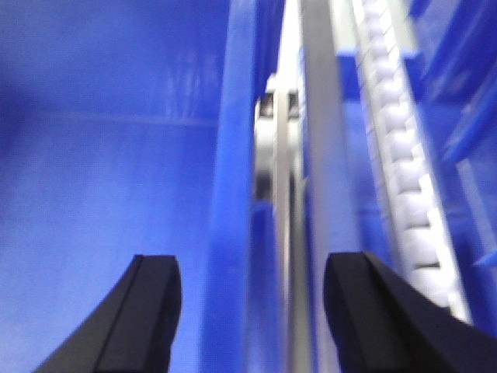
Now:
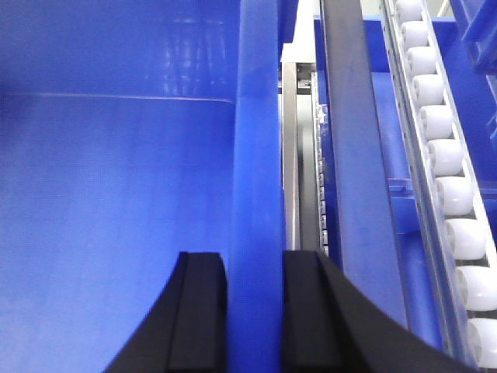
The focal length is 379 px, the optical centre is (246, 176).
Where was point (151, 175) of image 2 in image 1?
[152, 189]
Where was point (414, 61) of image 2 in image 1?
[382, 94]
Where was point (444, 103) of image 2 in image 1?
[408, 129]
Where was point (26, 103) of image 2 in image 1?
[43, 127]
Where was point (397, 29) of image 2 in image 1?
[369, 65]
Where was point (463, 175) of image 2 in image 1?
[421, 191]
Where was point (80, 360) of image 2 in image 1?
hidden
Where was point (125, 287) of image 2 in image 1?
hidden
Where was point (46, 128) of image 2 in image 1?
[62, 149]
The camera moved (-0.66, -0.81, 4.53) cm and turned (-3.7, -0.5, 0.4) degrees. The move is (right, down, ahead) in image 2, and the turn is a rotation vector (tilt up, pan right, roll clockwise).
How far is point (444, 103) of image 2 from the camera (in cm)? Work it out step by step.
Same point in image 1: (408, 129)
Lens distortion: small
Corrected for the turn = (408, 129) rotated by (3.7, 0.5, -0.4) degrees = (413, 103)
Parallax in x = 413 - 444 = -31 px
Pixels from centre = 413 - 246 = 167 px
Depth = (focal length * move right - pixels from centre * move ahead) / parallax = (379 * (-0.66) - 167 * 4.53) / (-31) = (-250.14 - 756.51) / (-31) = -1006.65 / (-31) = 32.5 cm
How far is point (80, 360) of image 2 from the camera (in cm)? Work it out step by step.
Same point in image 1: hidden, so can't triangulate
Depth by eye ≈ 25.7 cm
